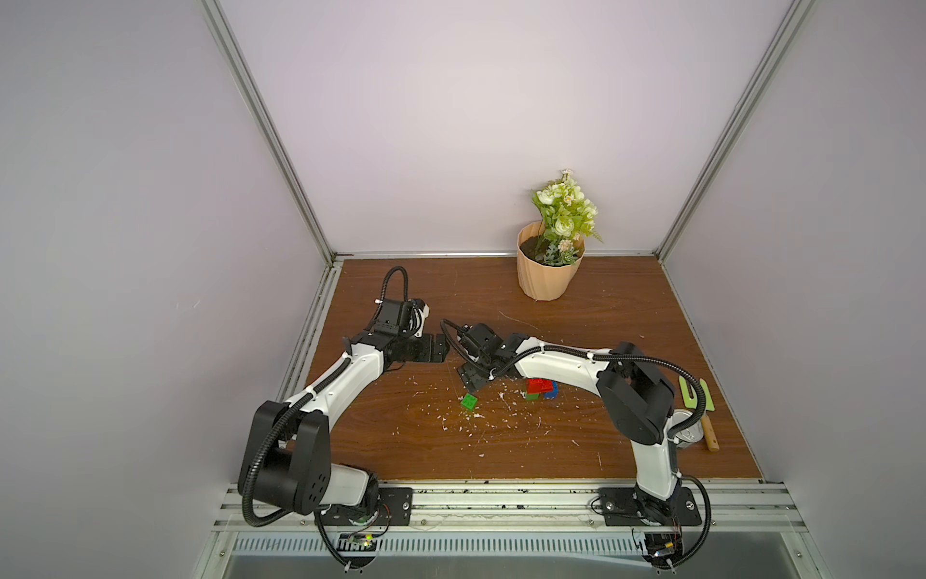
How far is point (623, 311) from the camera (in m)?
1.076
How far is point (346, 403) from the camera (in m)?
0.532
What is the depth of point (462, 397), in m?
0.904
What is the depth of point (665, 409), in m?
0.517
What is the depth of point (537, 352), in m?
0.615
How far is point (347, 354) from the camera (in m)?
0.561
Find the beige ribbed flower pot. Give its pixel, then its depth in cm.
(540, 282), 100.3 cm
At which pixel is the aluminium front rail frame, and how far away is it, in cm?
(483, 509), 76.2 cm
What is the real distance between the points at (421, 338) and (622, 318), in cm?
63.6
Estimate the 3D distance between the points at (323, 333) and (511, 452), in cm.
63.5
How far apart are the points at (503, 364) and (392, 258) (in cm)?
71.1
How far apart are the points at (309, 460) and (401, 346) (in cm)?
28.5
